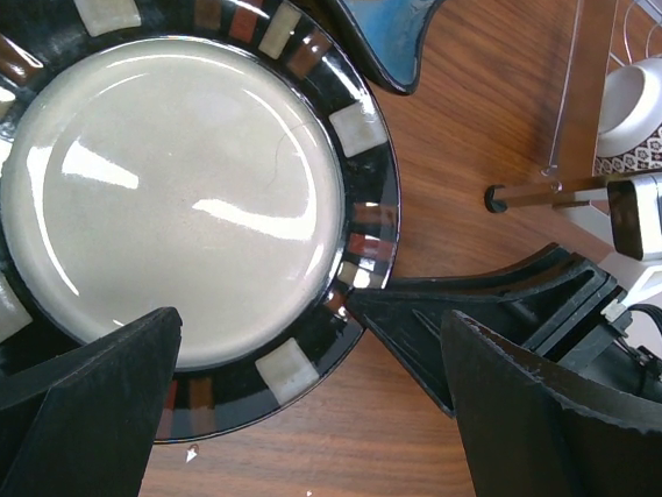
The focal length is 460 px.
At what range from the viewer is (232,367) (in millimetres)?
231

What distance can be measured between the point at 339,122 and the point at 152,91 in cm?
9.5

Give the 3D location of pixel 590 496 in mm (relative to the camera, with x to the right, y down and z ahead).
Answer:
(37, 35, 64)

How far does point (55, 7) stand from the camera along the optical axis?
18.2 cm

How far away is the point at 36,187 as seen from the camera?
0.193m

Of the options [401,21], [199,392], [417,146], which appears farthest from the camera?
[417,146]

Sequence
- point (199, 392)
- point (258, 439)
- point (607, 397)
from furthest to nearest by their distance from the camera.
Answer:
1. point (258, 439)
2. point (199, 392)
3. point (607, 397)

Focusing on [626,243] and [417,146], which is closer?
[626,243]

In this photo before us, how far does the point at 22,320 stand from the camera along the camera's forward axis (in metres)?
0.187

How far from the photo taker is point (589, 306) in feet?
0.650

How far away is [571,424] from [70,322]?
0.662 feet

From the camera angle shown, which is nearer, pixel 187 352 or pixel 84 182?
pixel 84 182

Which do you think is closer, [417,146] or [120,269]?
[120,269]

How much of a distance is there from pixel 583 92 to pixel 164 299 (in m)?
0.332

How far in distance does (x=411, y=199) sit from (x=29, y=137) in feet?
0.774

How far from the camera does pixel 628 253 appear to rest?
0.707ft

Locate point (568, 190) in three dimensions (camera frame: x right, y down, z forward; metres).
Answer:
(0.164, -0.040, 0.310)

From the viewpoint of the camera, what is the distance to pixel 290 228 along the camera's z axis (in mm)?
246

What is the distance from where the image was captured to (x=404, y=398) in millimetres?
337

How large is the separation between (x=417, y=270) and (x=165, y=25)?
227mm

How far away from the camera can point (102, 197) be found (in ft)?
0.673

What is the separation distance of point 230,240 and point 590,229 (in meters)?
0.285

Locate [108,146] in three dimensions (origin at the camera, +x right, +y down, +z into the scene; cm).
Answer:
(-10.1, -4.7, 20.5)
